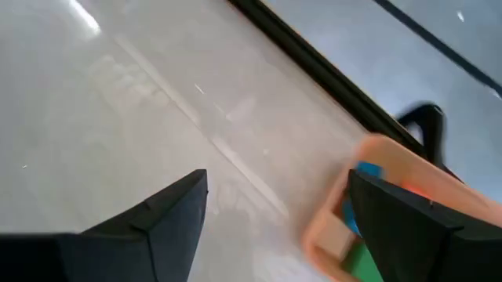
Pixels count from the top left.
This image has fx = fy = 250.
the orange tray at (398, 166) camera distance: 24.6 cm.
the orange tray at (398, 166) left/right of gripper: Right.
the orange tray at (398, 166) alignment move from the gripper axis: Right 13.3 cm; down 5.5 cm.
